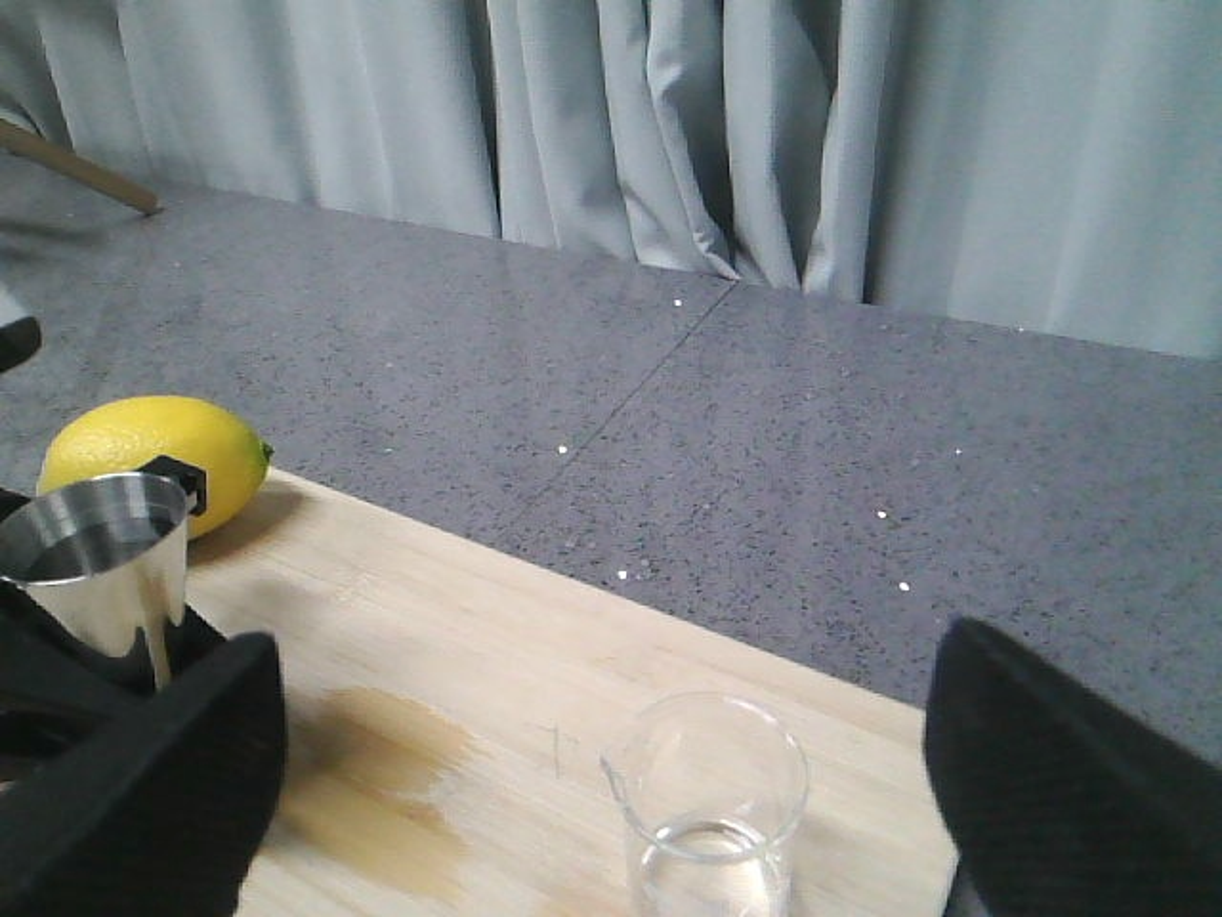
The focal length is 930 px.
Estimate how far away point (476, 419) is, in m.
0.52
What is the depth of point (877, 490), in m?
0.46
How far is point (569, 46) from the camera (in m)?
0.62
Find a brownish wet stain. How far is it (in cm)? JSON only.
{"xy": [371, 755], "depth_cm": 31.8}
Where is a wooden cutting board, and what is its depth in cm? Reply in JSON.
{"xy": [464, 679], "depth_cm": 34.4}
